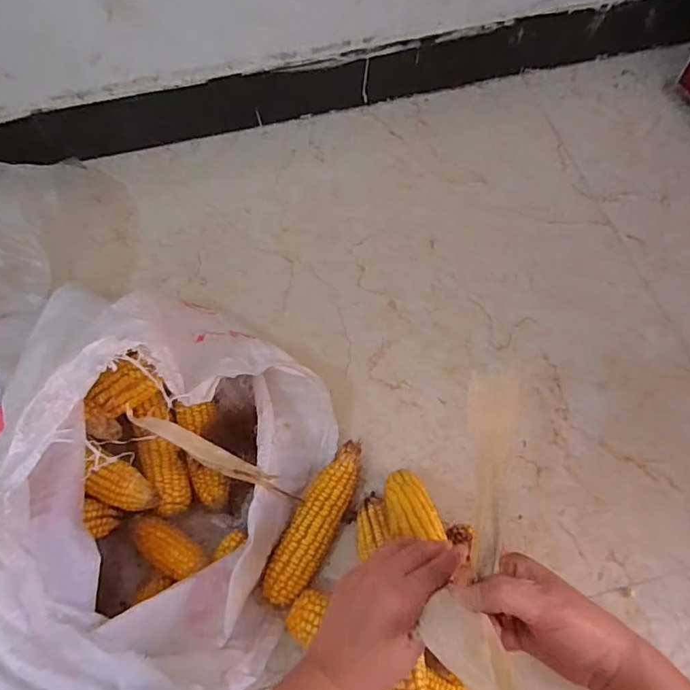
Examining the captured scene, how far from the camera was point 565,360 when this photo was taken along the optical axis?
2.262ft

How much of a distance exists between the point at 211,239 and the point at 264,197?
10.8 cm

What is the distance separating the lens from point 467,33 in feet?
2.755

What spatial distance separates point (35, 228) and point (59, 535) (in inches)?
14.62

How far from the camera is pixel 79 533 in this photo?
0.481 meters

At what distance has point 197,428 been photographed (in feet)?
1.995

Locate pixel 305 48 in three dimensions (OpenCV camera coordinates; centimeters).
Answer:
(-6.2, -45.5, 79.6)

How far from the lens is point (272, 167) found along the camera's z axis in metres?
0.849

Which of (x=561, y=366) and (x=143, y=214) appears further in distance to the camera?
(x=143, y=214)

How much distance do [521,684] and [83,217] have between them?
2.740 ft

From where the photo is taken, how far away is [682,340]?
0.702 metres

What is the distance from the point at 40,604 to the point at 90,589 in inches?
2.65

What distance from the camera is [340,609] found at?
379 millimetres

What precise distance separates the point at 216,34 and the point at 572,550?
0.821 m

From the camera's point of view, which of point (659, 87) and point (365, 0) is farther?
point (659, 87)

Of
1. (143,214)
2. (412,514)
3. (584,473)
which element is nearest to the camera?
(412,514)

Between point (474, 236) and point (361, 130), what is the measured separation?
28.2 cm

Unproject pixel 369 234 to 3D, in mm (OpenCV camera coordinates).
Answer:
(35, -166, 781)

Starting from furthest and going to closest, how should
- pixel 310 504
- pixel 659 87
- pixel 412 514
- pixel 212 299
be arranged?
1. pixel 659 87
2. pixel 212 299
3. pixel 310 504
4. pixel 412 514

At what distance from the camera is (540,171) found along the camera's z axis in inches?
32.49

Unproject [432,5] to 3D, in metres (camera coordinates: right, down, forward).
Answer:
(0.131, -0.515, 0.791)

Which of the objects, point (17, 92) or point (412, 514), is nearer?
point (412, 514)

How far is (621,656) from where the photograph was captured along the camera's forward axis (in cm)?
32.1
